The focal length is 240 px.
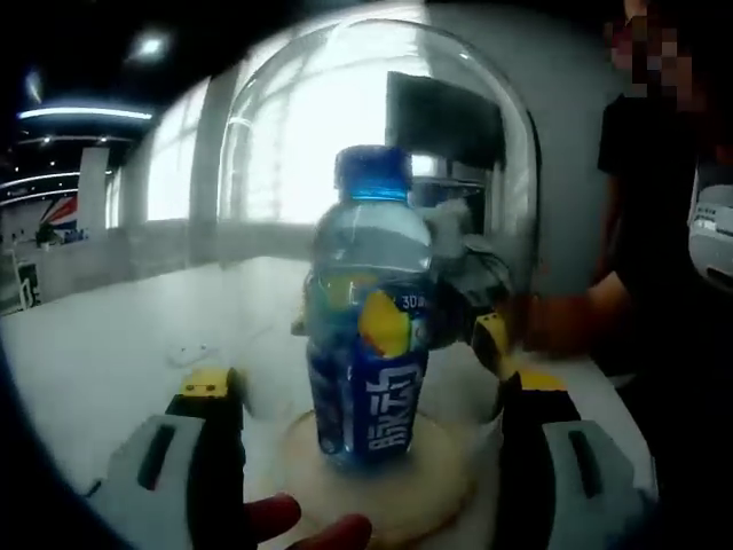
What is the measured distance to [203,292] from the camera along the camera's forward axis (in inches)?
21.40

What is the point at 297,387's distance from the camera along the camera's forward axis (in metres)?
0.245

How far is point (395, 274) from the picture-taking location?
3.81 inches

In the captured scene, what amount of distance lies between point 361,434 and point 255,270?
858mm

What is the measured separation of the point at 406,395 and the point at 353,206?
0.096m

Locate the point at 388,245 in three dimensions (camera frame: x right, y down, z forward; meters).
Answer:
(0.007, -0.008, 0.094)

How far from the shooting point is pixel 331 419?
0.374 feet

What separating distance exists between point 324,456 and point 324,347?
0.383ft

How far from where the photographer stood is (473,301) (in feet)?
0.589

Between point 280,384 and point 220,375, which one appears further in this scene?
point 280,384

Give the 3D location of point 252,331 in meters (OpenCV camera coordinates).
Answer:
(-0.206, 0.112, 0.374)

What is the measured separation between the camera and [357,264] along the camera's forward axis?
9.6 centimetres

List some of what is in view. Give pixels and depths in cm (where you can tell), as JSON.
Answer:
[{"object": "white table", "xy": [103, 344]}, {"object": "clear glass dome cover", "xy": [481, 172]}, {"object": "blue-capped Mizone bottle", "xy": [367, 378], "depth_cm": 10.0}]

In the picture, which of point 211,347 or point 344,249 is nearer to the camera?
point 344,249

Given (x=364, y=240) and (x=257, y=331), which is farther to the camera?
(x=257, y=331)

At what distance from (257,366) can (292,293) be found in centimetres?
33.7

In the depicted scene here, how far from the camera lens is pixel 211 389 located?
7.1 centimetres

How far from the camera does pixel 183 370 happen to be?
0.743 ft
